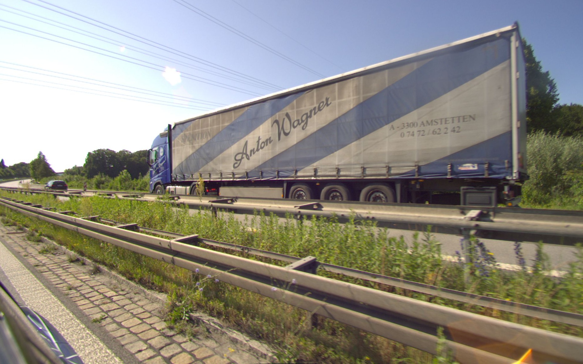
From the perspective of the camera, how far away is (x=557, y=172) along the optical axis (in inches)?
218

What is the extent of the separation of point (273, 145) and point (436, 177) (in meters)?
5.27

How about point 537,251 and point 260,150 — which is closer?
point 537,251

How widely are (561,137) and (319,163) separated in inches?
211

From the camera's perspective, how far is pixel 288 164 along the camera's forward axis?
9777mm

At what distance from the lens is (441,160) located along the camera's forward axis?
678 cm

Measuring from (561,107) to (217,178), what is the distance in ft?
34.2

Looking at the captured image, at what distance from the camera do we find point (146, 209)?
273 inches

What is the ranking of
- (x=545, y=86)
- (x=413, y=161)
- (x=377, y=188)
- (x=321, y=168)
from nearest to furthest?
1. (x=545, y=86)
2. (x=413, y=161)
3. (x=377, y=188)
4. (x=321, y=168)

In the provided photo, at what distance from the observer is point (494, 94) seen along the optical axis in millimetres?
6163

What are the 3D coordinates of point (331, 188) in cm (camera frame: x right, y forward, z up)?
(132, 900, -21)

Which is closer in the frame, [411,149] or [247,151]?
[411,149]

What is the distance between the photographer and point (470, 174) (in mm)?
6413

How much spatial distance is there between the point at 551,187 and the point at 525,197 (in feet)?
3.34

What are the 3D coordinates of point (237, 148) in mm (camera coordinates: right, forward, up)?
(-1883, 11460, 1199)

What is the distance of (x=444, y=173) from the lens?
22.2 ft

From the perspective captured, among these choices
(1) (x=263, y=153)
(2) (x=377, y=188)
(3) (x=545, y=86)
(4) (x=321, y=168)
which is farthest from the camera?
(1) (x=263, y=153)

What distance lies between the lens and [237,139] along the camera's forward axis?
11483 mm

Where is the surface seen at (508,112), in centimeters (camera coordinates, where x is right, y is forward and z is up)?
(441, 604, 132)

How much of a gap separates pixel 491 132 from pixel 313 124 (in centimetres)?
456

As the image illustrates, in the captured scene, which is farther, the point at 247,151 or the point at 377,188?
the point at 247,151

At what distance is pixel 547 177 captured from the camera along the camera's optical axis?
19.8 feet

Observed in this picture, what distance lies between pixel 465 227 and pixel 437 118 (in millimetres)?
4901
